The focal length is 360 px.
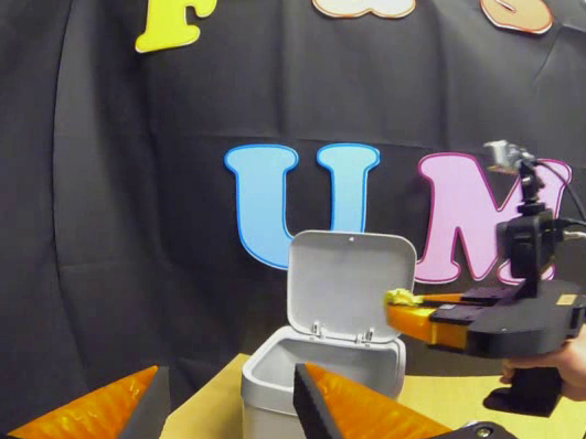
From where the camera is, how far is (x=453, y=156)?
69.5cm

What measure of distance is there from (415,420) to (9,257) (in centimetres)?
86.7

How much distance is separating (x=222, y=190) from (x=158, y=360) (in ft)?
2.15

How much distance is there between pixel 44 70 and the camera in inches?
26.29

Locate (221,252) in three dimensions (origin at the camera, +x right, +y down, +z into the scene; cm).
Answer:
(-17.7, 9.3, 86.5)

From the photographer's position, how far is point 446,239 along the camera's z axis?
735mm

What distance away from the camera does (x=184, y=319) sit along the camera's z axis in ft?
3.10

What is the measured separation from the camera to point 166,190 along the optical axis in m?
0.84

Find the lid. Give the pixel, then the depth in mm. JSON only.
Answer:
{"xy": [347, 286], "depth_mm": 549}

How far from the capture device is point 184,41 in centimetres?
74.1

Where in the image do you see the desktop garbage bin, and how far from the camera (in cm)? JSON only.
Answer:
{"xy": [284, 423], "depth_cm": 42.1}

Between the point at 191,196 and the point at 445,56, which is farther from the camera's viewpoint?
the point at 191,196

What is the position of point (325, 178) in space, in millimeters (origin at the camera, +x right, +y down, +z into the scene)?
(71, -101, 761)

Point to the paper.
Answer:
(401, 298)

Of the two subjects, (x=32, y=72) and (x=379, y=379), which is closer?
(x=379, y=379)

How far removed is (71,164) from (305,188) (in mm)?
586

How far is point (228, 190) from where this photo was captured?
2.644 ft

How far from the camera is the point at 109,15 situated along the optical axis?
744mm

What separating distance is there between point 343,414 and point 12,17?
3.407ft

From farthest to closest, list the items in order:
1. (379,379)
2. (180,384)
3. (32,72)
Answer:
(180,384) > (32,72) > (379,379)
